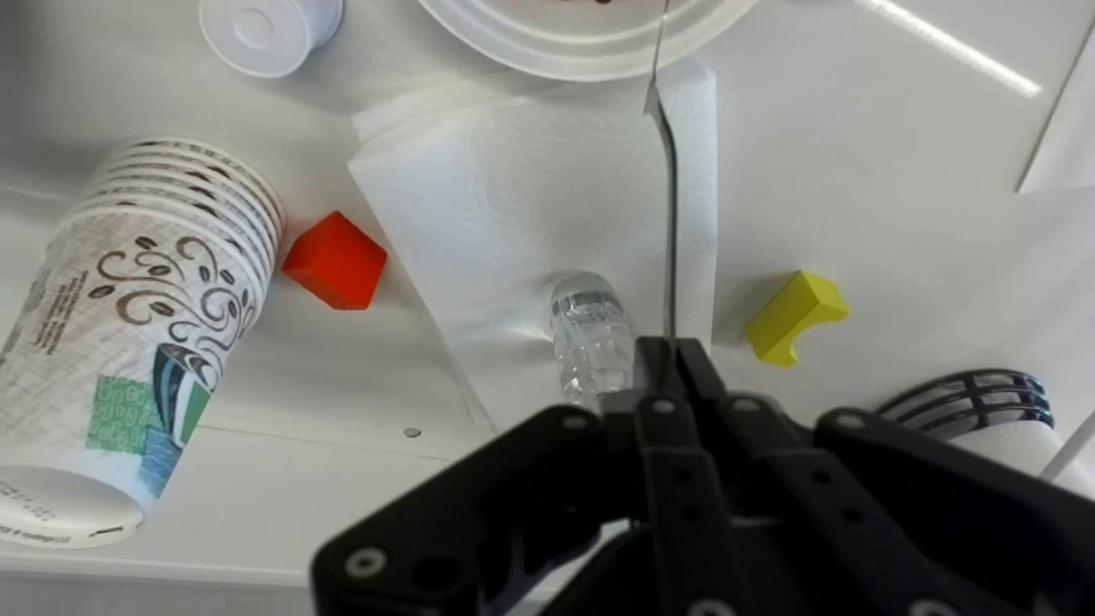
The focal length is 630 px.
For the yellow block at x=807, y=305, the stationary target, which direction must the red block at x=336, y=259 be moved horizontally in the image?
right

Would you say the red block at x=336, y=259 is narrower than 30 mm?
No

